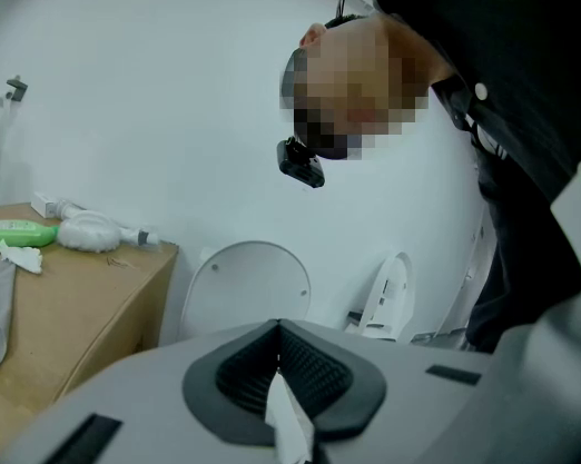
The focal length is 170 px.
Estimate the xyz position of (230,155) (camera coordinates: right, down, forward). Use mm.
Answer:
(-209, -278, 550)

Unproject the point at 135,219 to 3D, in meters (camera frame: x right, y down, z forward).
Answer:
(-0.551, -0.048, 0.457)

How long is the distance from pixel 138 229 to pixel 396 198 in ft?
3.966

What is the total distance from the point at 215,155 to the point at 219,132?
86 mm

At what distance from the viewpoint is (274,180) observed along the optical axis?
62.5 cm

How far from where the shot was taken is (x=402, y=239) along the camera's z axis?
3.187 ft

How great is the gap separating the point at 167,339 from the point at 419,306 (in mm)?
1873

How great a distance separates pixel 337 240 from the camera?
2.556 ft

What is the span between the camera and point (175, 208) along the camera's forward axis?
20.02 inches

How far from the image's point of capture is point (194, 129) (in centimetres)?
48.6

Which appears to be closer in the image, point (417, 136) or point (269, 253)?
point (269, 253)

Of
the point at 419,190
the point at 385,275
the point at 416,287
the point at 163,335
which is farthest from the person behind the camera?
the point at 416,287

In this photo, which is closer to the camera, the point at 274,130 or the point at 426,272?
the point at 274,130

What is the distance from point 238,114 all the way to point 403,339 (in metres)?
2.099

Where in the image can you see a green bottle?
[13,234]

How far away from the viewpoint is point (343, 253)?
804 mm

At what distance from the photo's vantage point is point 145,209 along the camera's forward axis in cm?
46.7

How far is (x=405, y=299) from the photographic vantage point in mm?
949
